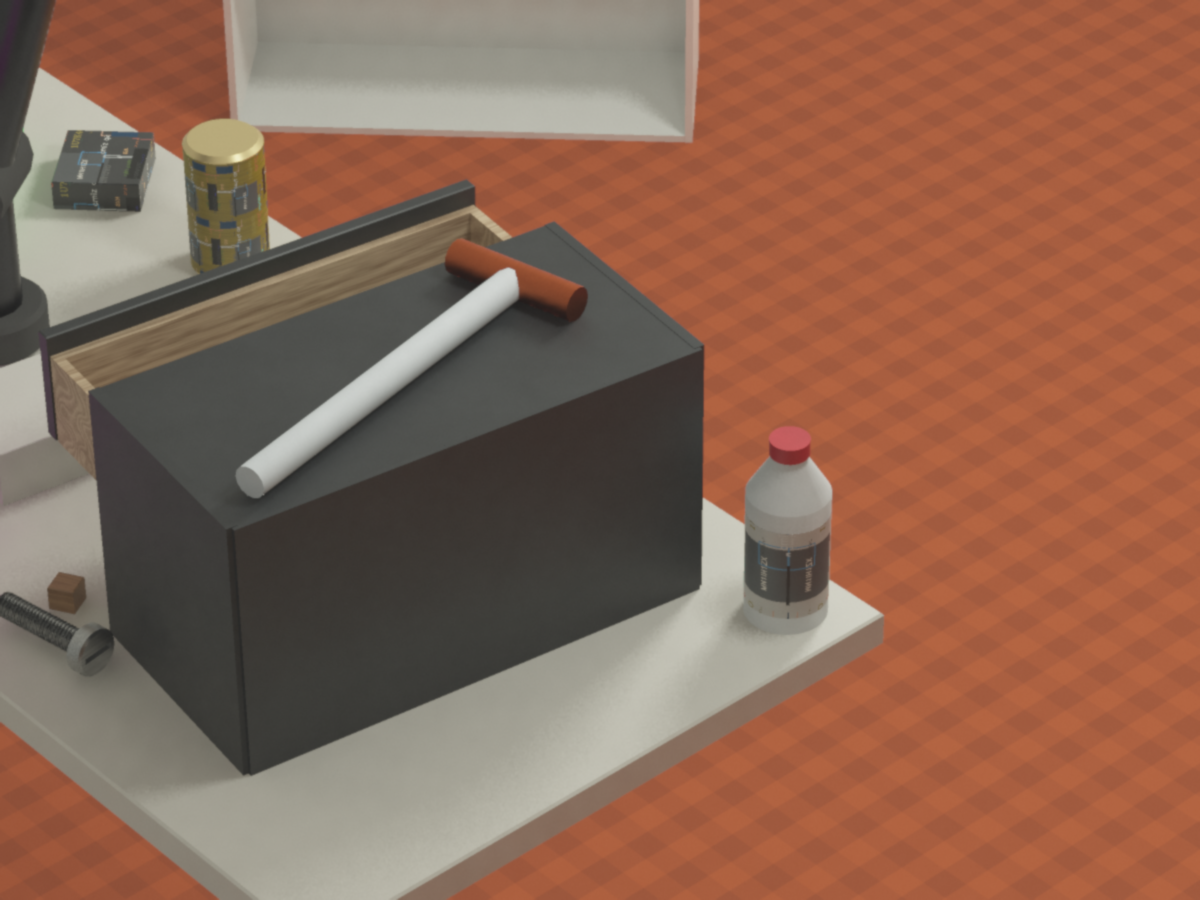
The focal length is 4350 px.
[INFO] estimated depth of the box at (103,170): 12.0 feet
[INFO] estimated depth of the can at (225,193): 11.5 feet
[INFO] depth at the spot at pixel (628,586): 10.5 feet
